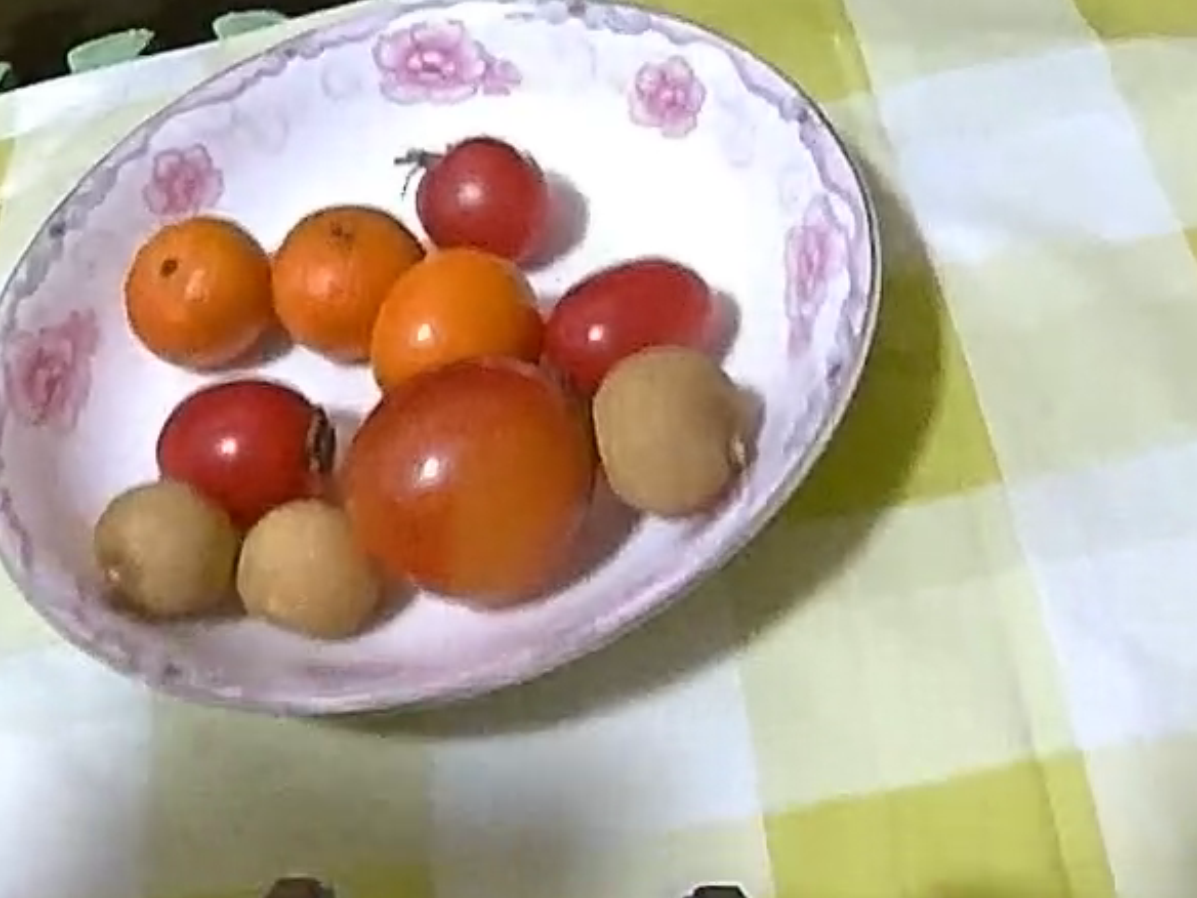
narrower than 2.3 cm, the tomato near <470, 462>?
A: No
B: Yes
A: No
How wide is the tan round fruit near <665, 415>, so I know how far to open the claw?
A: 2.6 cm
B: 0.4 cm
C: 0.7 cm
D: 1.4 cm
A: 2.6 cm
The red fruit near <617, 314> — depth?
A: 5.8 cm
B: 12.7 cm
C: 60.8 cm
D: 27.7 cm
D: 27.7 cm
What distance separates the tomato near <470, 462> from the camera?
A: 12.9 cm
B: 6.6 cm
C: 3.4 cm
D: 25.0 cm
D: 25.0 cm
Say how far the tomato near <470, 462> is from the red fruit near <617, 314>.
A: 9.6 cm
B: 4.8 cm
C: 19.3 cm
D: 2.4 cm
B: 4.8 cm
